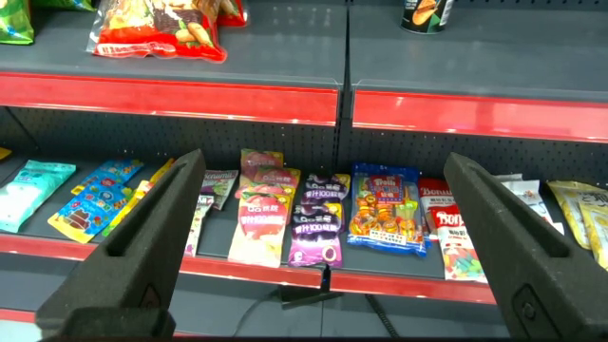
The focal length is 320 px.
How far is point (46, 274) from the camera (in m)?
1.056
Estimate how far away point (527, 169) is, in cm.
78.1
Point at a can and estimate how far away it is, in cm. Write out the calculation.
Pixel: (423, 14)
Edge pixels: (403, 16), (447, 16)
Span in the image = 447 − 403 = 44 px
Physical span ≈ 6.0 cm
Depth = focal length × physical span ÷ span in the image = 320 × 6.0 ÷ 44 = 43.6 cm
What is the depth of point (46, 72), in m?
0.377
